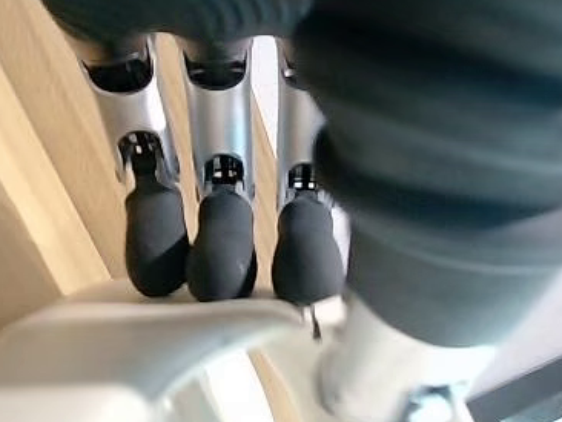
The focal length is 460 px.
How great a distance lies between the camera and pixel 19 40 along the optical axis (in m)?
0.097

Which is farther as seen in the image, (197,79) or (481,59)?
(197,79)

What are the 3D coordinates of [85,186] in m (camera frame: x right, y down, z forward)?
(-0.047, -0.006, 0.111)

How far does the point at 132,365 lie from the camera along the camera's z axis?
4.42 inches

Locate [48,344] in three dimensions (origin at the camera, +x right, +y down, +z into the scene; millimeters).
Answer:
(-63, 36, 119)

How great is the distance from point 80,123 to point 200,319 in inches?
2.23

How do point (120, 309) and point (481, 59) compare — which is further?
point (120, 309)

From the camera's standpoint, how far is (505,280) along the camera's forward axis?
0.063m

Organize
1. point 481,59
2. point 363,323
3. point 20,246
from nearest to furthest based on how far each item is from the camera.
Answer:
point 481,59
point 363,323
point 20,246

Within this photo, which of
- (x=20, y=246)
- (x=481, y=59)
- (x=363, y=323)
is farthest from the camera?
(x=20, y=246)

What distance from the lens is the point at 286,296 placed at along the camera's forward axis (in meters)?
0.100

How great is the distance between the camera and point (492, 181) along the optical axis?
0.053 meters

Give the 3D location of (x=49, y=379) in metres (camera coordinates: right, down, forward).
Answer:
(-0.059, 0.043, 0.111)

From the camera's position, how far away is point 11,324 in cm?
10.6

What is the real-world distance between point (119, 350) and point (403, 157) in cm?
9.2

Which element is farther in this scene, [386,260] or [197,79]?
[197,79]

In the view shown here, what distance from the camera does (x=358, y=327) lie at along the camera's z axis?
7.6cm

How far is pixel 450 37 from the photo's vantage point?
0.179ft

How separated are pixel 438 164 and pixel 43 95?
3.34 inches

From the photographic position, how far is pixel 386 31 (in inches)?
2.32

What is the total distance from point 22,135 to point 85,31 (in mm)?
31

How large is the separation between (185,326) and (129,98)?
5.8cm

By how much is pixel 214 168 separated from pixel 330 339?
0.185 ft
